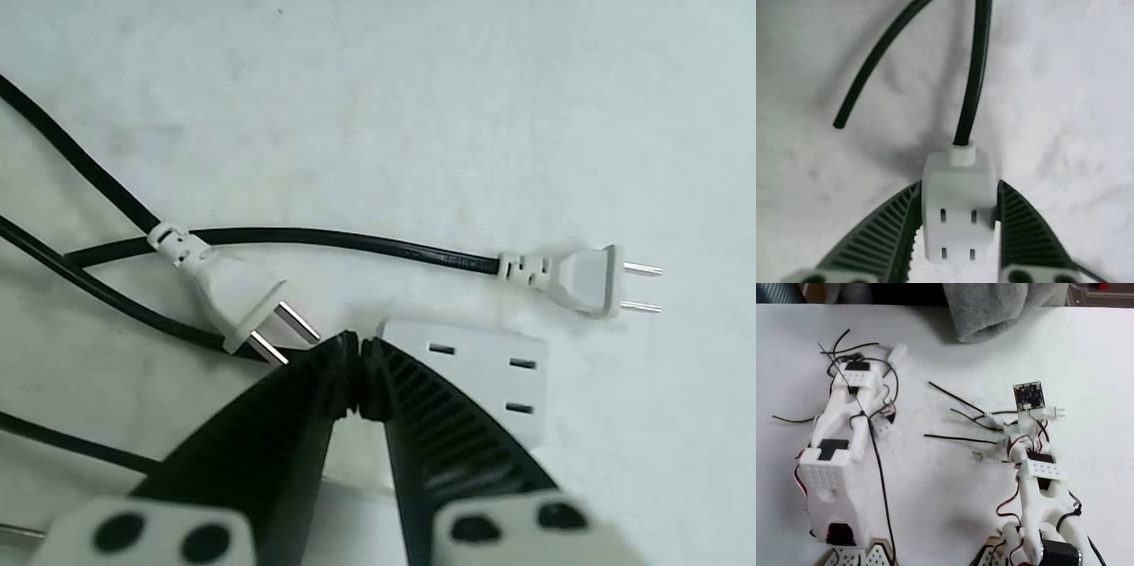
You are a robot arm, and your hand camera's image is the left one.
How far into the scene is the white outlet block seen at (479, 360), counting from the camera?
A: 3.3 centimeters B: 5.5 centimeters C: 9.0 centimeters D: 14.8 centimeters
D
How far into the scene is the white two-prong plug seen at (242, 301), counting from the camera?
A: 14.3 centimeters B: 22.3 centimeters C: 34.7 centimeters
A
Tell me how far into the scene the spot at pixel (748, 515) sits, measured from the camera.
A: 17.3 centimeters B: 38.1 centimeters C: 25.7 centimeters D: 11.6 centimeters
A
Which one is more distant from the lens: the spot at pixel (140, 280) or the spot at pixel (79, 548)?
A: the spot at pixel (140, 280) B: the spot at pixel (79, 548)
A
Tell me how much more distant the spot at pixel (725, 25) is than the spot at pixel (335, 114).
A: 17.2 centimeters B: 8.6 centimeters C: 4.3 centimeters
C
Say which is more distant from the camera: the spot at pixel (730, 194) or the spot at pixel (41, 306).
A: the spot at pixel (41, 306) B: the spot at pixel (730, 194)
B
Estimate, in the real 3D scene, the distance from the white two-prong plug seen at (242, 301) to the white outlet block seen at (479, 360).
A: 10.6 centimeters B: 6.6 centimeters
B
Now find how far the spot at pixel (335, 114) is from the spot at pixel (79, 548).
A: 14.7 centimeters B: 43.4 centimeters C: 30.2 centimeters D: 21.1 centimeters
A
